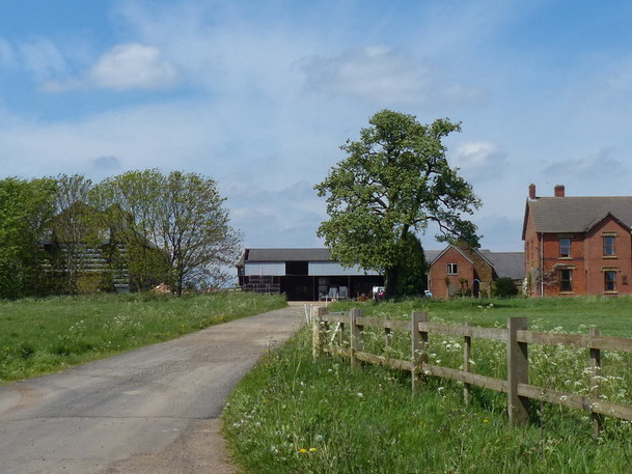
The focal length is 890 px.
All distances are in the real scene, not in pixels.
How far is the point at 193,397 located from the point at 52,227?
6426 cm

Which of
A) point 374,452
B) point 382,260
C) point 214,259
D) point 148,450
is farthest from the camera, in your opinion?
point 214,259

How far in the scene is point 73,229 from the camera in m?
75.0

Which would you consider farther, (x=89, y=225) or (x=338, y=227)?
(x=89, y=225)

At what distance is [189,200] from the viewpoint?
7146 centimetres

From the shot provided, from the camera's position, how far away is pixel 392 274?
184ft

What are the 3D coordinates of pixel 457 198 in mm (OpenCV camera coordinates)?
(8828, -2405, 55745)

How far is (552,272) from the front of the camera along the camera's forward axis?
74006 millimetres

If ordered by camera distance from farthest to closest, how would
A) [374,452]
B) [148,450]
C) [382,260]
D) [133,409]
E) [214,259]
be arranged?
[214,259] → [382,260] → [133,409] → [148,450] → [374,452]

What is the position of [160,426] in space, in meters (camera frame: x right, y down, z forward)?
(-2.10, 2.56, 11.98)

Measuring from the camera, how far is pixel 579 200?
77.4m

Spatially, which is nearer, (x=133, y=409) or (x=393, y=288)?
(x=133, y=409)

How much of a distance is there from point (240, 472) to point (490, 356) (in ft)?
19.1

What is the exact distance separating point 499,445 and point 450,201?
160ft

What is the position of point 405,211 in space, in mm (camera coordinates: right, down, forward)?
(5496, -1601, 54858)

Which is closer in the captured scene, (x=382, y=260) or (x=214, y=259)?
(x=382, y=260)

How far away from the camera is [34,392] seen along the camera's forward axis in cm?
1563

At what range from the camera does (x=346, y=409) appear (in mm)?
9965

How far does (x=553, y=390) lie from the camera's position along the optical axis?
8655 mm

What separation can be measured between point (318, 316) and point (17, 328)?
47.0 feet

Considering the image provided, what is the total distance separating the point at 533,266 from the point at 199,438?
6791 centimetres

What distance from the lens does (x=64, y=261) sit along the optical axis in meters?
75.5

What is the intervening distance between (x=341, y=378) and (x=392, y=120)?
4408cm
